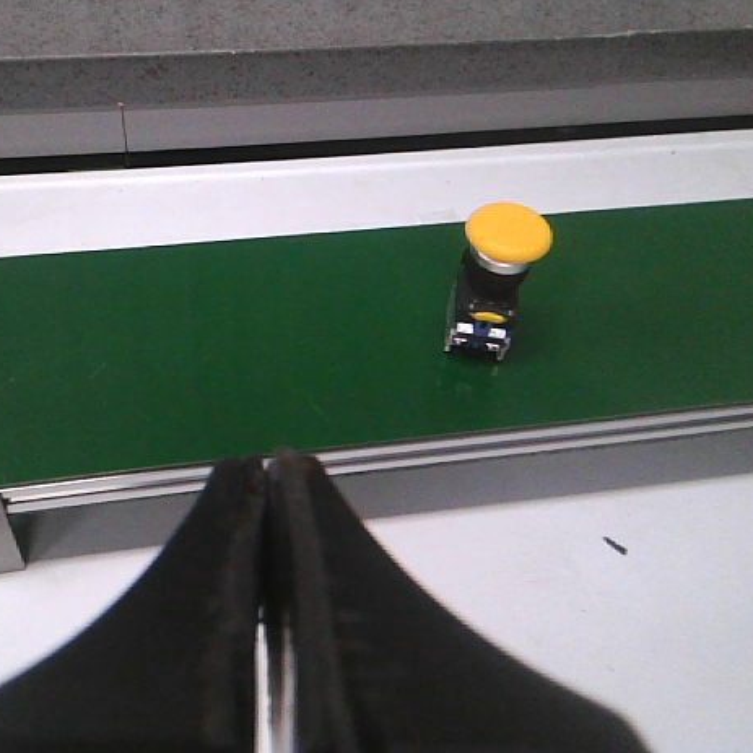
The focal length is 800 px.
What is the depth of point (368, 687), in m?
0.063
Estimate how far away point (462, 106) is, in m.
0.619
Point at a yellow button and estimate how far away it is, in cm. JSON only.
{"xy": [503, 231], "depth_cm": 36.3}
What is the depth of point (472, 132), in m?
0.641
